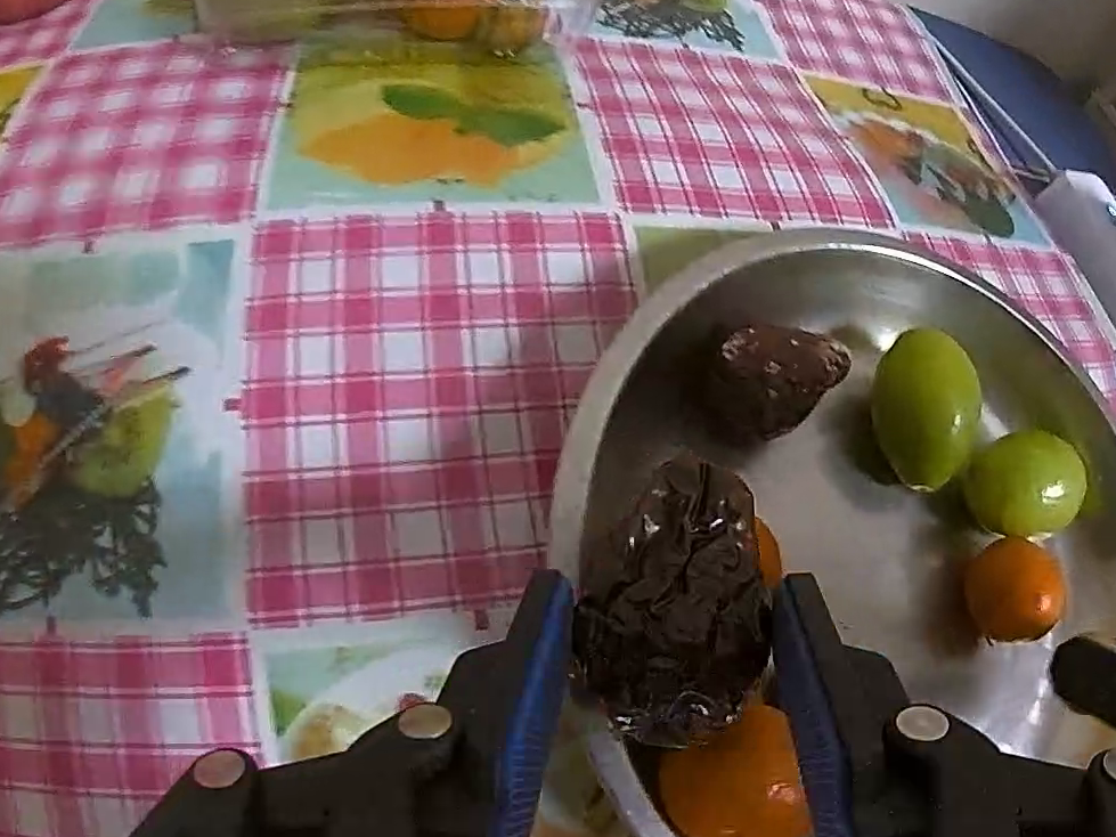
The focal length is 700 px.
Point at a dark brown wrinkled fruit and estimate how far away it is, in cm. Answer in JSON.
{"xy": [768, 376], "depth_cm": 20.1}
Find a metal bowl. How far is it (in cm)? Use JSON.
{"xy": [882, 551], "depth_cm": 22.2}
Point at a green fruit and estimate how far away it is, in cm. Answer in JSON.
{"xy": [927, 387], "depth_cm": 21.7}
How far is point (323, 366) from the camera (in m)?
0.185
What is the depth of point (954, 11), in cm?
46.2
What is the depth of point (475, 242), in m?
0.216
